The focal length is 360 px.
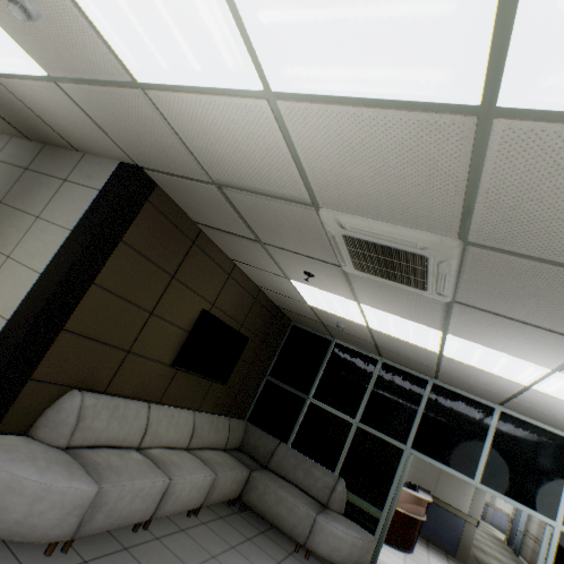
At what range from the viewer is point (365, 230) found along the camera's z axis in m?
2.53

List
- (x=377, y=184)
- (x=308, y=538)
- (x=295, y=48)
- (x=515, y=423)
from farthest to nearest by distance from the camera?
(x=515, y=423) → (x=308, y=538) → (x=377, y=184) → (x=295, y=48)

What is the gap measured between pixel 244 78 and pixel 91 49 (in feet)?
3.57

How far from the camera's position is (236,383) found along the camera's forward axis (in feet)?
21.7

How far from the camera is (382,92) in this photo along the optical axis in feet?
4.85

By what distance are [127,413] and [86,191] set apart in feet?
8.22

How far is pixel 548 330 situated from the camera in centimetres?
277

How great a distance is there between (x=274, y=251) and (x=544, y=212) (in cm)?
271

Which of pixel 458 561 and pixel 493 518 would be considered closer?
pixel 458 561

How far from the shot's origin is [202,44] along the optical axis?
1692mm

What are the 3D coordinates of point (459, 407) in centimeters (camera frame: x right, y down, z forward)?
(302, 212, 624)

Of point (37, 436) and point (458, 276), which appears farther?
point (37, 436)

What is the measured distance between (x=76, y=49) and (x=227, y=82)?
3.67 feet

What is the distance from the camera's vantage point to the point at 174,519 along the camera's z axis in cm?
465

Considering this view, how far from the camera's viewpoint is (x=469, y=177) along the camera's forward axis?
1710 mm

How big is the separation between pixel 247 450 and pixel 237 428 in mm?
458

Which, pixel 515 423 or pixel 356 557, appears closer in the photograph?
pixel 356 557

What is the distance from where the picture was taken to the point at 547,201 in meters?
1.61

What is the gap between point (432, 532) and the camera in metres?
10.5

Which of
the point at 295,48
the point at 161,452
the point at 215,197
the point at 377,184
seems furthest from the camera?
the point at 161,452

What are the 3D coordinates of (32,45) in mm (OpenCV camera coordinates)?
(-1686, -1598, 2403)

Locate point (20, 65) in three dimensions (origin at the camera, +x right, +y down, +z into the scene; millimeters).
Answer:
(-2002, -1667, 2734)

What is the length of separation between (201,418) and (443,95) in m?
5.45
